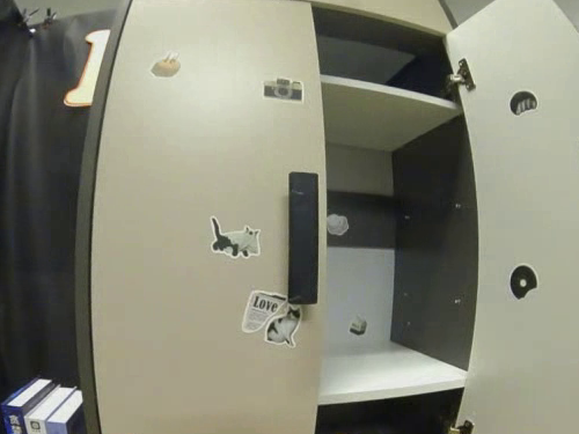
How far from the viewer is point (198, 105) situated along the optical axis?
385mm

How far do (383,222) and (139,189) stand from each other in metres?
0.520

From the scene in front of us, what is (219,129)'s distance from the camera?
1.264 ft

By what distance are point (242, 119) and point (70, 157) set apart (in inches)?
23.00

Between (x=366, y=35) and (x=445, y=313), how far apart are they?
1.734 ft

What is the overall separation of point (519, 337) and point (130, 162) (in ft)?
1.593

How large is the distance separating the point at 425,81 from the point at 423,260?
0.362m

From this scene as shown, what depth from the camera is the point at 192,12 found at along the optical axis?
0.411 metres

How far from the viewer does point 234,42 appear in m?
0.413

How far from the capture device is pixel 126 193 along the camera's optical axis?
35.0 cm

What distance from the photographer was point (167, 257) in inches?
13.83

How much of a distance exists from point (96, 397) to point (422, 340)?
1.756 feet

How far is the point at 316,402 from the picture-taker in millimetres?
368

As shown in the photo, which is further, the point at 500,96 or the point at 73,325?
the point at 73,325

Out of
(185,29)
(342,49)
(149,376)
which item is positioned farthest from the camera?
(342,49)

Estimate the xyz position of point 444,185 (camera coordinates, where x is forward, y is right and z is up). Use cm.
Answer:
(56.7, 25.1, 6.6)

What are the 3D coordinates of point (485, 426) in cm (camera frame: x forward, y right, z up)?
(36.1, 27.3, -28.7)

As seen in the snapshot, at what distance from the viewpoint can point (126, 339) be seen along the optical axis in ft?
1.077

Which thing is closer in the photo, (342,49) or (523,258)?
(523,258)

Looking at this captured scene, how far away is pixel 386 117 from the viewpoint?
57.1 centimetres

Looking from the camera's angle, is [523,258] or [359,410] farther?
[359,410]

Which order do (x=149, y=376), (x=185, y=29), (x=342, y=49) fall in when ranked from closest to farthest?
(x=149, y=376)
(x=185, y=29)
(x=342, y=49)

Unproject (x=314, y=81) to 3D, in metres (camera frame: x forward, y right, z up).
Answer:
(0.424, 0.035, 0.188)
